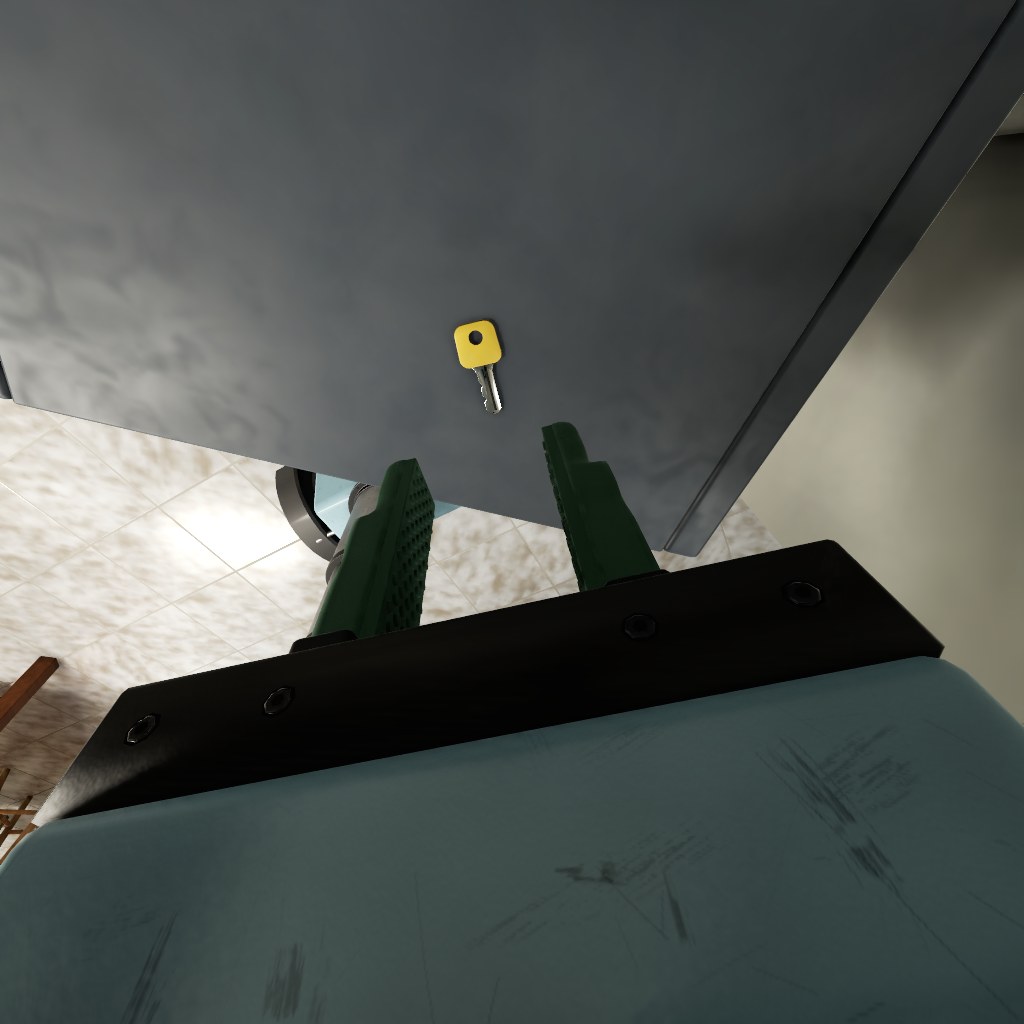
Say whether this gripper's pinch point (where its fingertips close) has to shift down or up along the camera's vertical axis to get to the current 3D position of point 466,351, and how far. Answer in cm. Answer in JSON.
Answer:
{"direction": "up", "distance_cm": 7.0}

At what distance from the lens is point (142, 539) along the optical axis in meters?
1.576

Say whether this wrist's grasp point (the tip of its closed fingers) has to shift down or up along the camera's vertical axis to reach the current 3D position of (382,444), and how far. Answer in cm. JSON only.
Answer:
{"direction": "up", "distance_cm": 2.5}

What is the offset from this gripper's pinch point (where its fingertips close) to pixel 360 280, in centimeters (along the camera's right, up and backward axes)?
(-6.5, 9.8, -6.9)

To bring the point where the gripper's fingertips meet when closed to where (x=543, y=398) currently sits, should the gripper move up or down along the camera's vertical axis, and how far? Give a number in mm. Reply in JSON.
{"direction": "up", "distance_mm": 50}

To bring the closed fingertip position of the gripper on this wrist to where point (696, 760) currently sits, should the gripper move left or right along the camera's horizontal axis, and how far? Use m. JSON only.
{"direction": "right", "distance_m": 0.027}

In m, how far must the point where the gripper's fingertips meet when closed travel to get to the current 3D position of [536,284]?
0.125

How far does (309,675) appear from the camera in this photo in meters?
0.066

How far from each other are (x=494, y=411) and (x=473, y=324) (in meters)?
0.048

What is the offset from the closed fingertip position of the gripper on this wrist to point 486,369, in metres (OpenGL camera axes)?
(-0.005, 0.063, -0.095)

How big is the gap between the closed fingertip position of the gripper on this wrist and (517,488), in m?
0.142

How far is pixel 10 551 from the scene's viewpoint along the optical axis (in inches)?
62.11

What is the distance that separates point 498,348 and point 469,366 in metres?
0.018

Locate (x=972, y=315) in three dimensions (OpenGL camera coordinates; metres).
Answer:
(0.496, 0.212, -0.490)

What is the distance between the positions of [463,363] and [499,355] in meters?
0.020

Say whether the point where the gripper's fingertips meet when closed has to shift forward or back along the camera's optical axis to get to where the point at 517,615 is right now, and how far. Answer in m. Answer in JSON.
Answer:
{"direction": "back", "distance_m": 0.086}

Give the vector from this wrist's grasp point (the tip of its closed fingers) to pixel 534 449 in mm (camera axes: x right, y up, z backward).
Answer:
(23, 23, -126)

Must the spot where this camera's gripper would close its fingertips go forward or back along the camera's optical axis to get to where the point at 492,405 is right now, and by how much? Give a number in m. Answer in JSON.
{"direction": "forward", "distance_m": 0.107}

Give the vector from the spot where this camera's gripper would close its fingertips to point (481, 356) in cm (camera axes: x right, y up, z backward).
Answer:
(-0.7, 6.8, -9.1)

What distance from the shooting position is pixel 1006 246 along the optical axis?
473mm
